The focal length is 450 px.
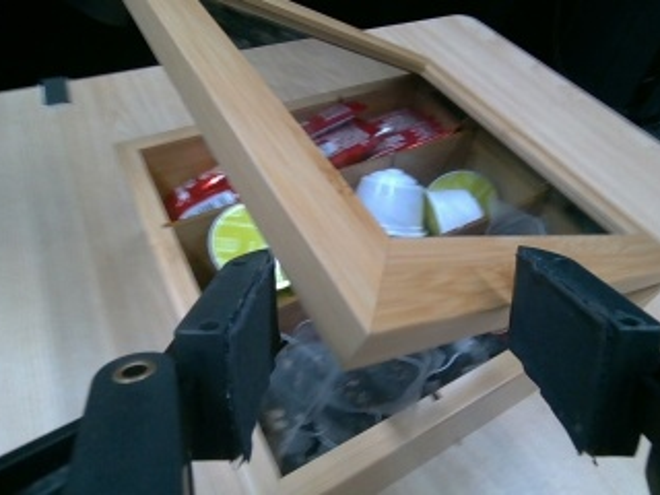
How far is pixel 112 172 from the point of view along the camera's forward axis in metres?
0.367

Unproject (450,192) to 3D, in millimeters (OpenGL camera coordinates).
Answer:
(74, 34, -272)

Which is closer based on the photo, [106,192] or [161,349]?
[161,349]

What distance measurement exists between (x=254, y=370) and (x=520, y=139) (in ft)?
0.848

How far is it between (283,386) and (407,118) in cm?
21.9

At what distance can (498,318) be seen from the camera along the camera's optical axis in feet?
0.386

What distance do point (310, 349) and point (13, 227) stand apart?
0.821 ft

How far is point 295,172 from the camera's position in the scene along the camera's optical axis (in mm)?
126

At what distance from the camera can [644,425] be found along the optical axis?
6.7 centimetres

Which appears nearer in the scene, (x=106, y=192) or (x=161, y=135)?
(x=161, y=135)

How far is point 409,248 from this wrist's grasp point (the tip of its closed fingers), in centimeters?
1.0

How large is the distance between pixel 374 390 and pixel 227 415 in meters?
0.127

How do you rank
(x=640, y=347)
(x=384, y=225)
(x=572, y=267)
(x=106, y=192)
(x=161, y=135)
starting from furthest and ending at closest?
(x=106, y=192)
(x=161, y=135)
(x=384, y=225)
(x=572, y=267)
(x=640, y=347)

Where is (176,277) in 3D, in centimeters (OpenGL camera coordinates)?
(-7.1, -1.4, -21.3)

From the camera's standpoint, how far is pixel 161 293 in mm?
295

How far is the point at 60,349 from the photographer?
0.879ft

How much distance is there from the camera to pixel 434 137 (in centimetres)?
31.2

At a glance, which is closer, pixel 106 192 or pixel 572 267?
pixel 572 267

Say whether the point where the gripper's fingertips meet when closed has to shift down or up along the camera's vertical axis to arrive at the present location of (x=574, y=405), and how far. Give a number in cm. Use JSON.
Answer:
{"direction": "down", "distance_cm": 2.1}

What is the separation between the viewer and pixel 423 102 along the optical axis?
33.8 cm

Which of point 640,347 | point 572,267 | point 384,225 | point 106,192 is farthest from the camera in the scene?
point 106,192

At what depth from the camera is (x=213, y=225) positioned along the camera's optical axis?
0.765 ft

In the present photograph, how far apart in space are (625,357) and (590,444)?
16 millimetres

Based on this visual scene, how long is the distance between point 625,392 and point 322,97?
250mm

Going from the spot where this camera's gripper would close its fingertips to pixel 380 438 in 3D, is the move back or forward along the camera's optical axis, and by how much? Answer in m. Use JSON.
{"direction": "forward", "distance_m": 0.056}

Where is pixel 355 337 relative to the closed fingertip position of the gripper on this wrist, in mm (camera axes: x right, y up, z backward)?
(-10, -11, 24)

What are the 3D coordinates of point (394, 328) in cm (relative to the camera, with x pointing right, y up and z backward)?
(1.3, -1.6, -8.8)
